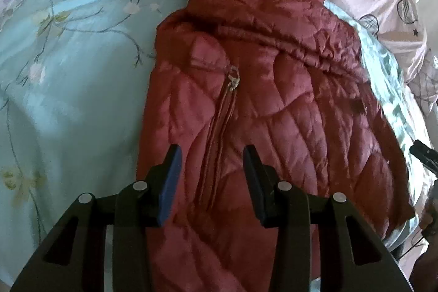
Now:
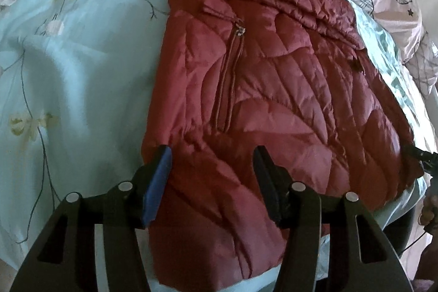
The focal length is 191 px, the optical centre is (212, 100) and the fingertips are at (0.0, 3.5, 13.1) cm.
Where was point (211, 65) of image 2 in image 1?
[196, 134]
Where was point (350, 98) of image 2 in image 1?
[348, 147]
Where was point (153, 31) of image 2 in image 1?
[138, 82]
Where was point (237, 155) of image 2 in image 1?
[219, 241]
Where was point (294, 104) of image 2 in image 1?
[285, 170]
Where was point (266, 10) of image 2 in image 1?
[264, 53]
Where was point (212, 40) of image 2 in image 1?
[200, 102]
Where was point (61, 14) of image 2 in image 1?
[43, 55]
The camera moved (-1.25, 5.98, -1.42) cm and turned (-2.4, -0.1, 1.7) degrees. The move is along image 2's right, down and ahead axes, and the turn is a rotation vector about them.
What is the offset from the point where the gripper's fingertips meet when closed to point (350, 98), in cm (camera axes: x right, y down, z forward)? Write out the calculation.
In image 1: (348, 147)
Lens distortion: too large to triangulate
Estimated depth: about 24.8 cm
Right of the camera: about 22.3 cm
Down from the camera: about -0.3 cm
Offset = (right, down, depth) - fingertips = (22.3, -0.3, 24.8) - (0.0, 3.5, 13.1) = (22.3, -3.8, 11.7) cm
Is that point where the fingertips would close? no
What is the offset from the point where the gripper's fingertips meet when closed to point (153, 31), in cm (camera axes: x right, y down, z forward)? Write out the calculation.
In image 1: (138, 82)
Lens distortion: too large to triangulate
Estimated depth: about 22.1 cm
Right of the camera: about -7.3 cm
Down from the camera: about -8.6 cm
Offset = (right, down, depth) - fingertips = (-7.3, -8.6, 22.1) - (0.0, 3.5, 13.1) = (-7.3, -12.1, 9.0) cm
Is that point where the fingertips would close? no
